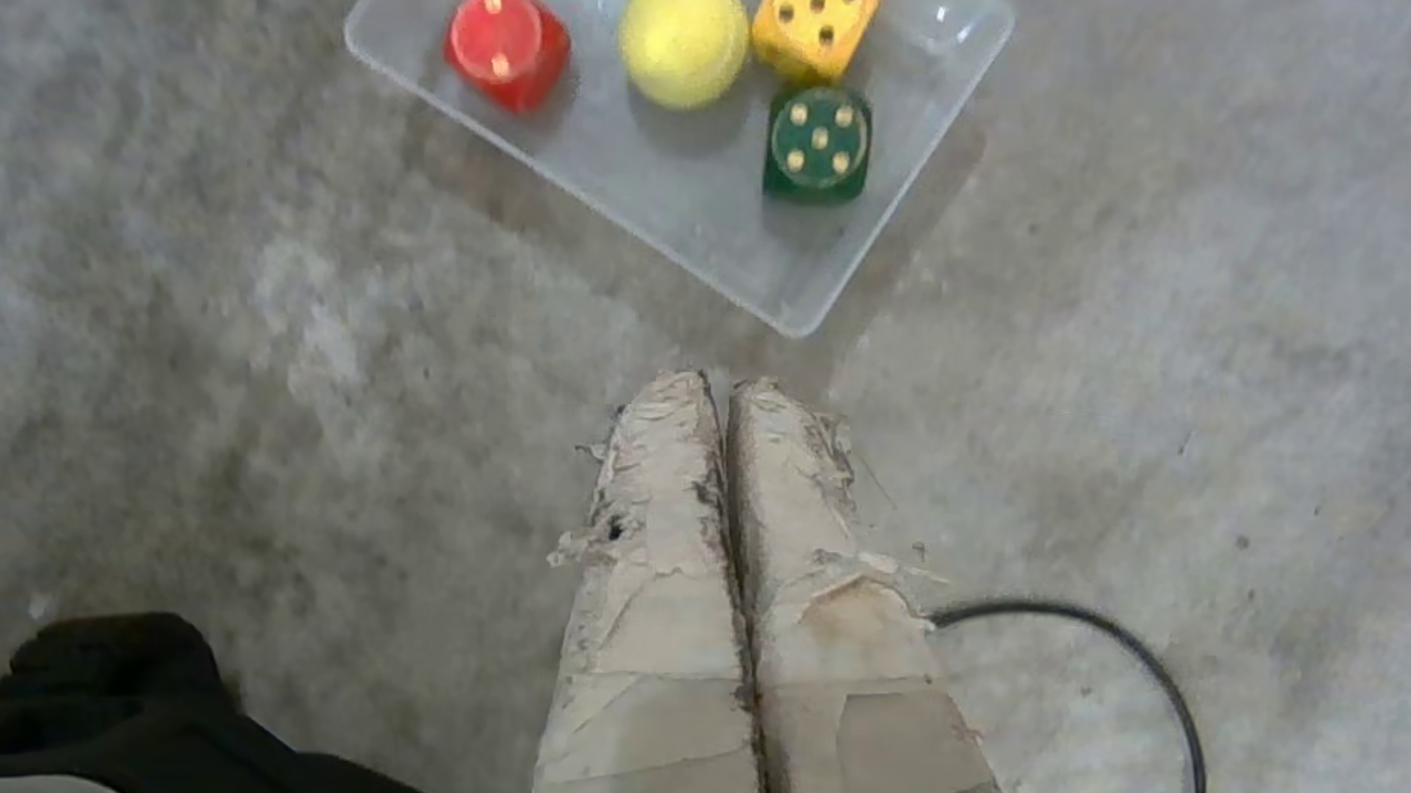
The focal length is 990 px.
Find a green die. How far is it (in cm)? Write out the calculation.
Location: (818, 119)
Opposite edges: (812, 202), (826, 85)
Span in pixels = √((826 − 812)² + (202 − 85)²) = 118 px
Actual span ≈ 5.5 cm
Distance = focal length × actual span ÷ span in pixels = 990 × 5.5 ÷ 118 = 46.1 cm
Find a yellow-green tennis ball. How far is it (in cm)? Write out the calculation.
Location: (682, 28)
Opposite edges: (620, 37), (748, 37)
Span in pixels = 748 − 620 = 128 px
Actual span ≈ 6.3 cm
Distance = focal length × actual span ÷ span in pixels = 990 × 6.3 ÷ 128 = 48.7 cm
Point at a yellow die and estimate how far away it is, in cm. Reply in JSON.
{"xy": [818, 5], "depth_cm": 47.3}
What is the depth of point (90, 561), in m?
0.59
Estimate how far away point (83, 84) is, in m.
0.56
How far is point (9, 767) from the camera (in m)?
0.33
